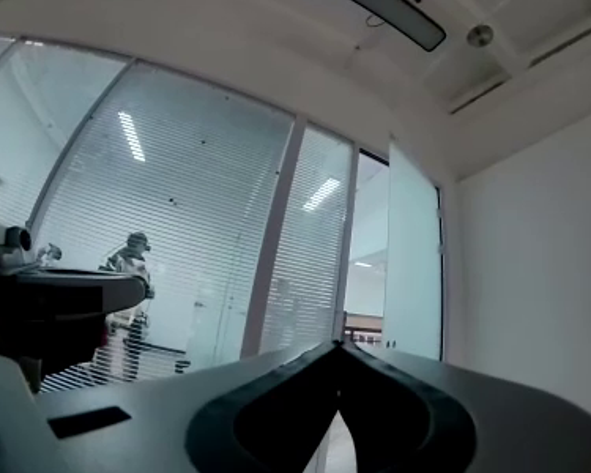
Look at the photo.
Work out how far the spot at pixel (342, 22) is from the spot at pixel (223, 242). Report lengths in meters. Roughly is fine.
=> Looks like 2.25 meters.
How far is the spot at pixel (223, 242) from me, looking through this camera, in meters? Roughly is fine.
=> 1.18 meters from the camera.
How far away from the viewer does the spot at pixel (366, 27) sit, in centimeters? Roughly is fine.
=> Estimated at 172 centimeters.
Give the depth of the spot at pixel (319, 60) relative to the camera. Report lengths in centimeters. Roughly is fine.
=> Looks like 173 centimeters.
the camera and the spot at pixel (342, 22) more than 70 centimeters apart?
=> yes
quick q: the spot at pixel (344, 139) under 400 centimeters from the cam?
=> yes
